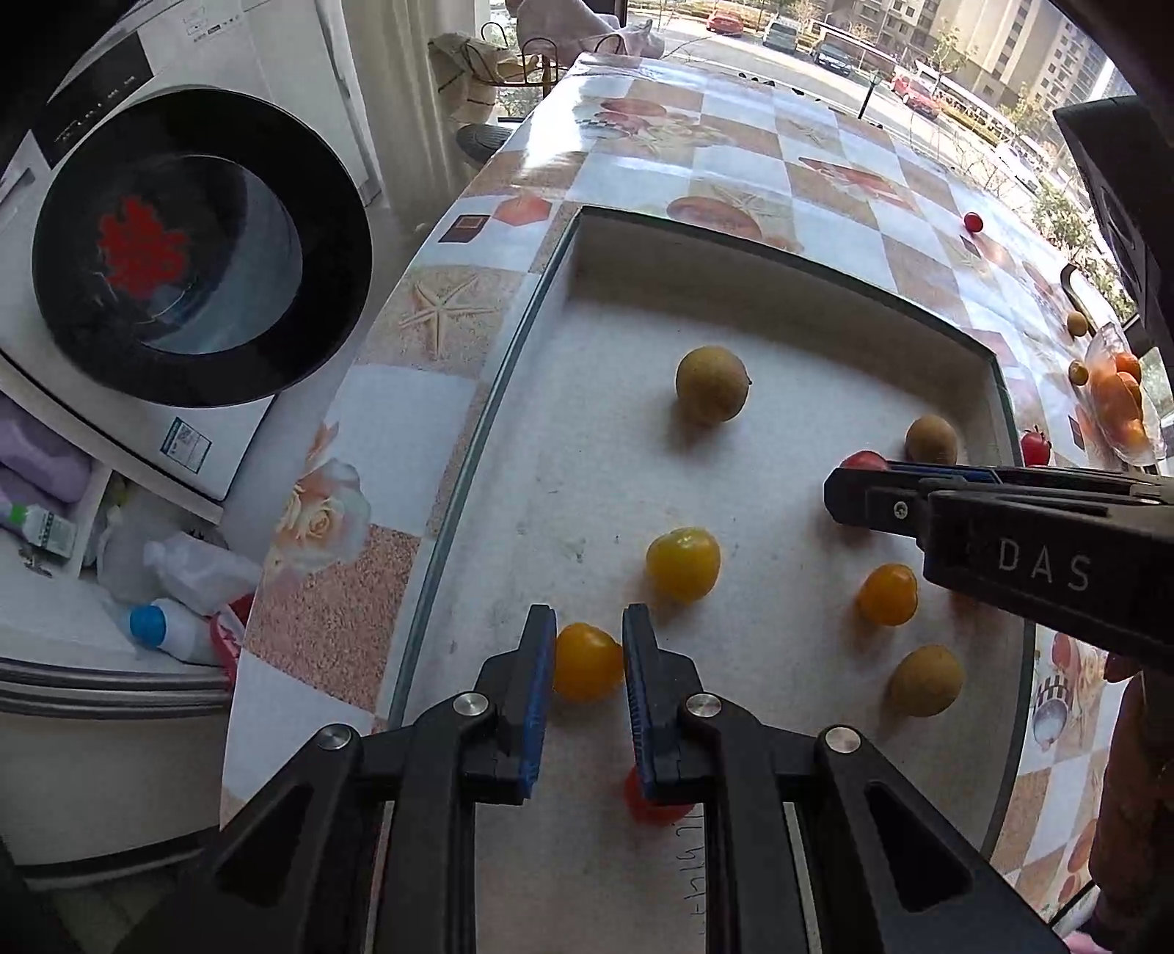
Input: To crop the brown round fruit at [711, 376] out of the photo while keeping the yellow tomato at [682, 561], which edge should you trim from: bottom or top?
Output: top
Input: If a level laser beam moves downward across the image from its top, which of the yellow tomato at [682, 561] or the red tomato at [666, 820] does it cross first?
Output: the yellow tomato
